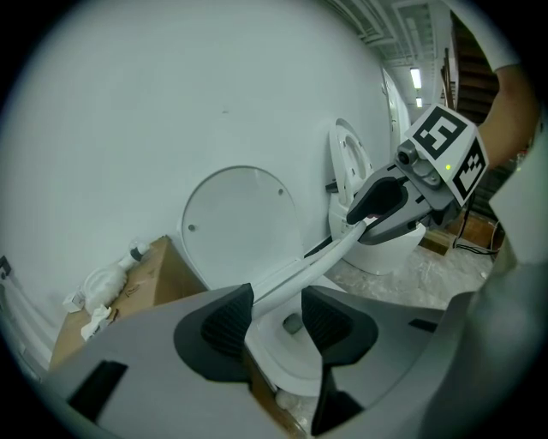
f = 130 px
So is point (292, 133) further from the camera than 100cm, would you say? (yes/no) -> No
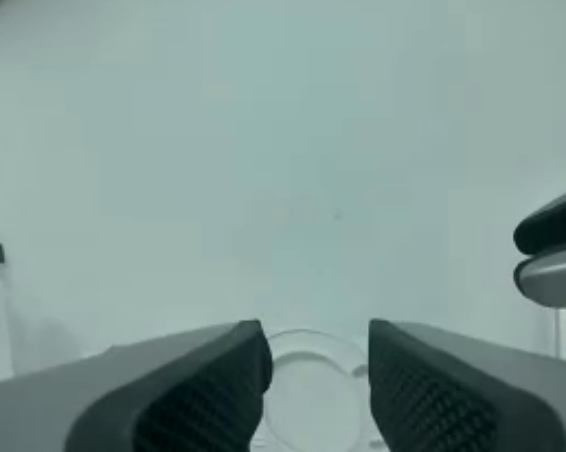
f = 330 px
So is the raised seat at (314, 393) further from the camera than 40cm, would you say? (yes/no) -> Yes
